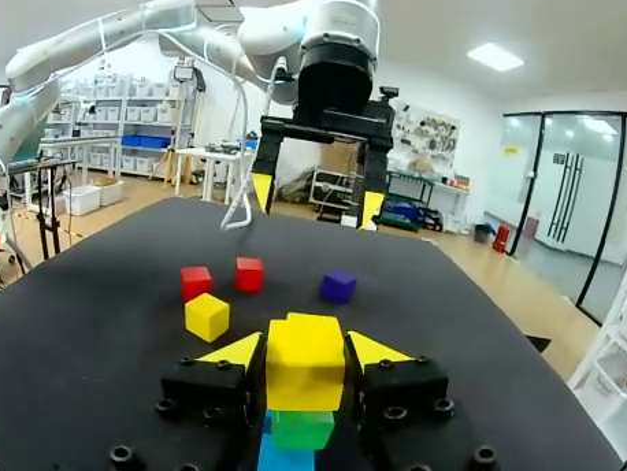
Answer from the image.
What depth would a depth sensor at the camera report for the spot at (542,230)?
A) 444 cm
B) 626 cm
C) 881 cm
D) 315 cm
D)
How far away from the viewer does the spot at (519,430) sit?
A) 5 cm
B) 30 cm
C) 16 cm
D) 9 cm
C)
What is the depth separation between the spot at (533,52) and the spot at (416,115), the farther of the two?
A) 134 cm
B) 266 cm
C) 189 cm
C)
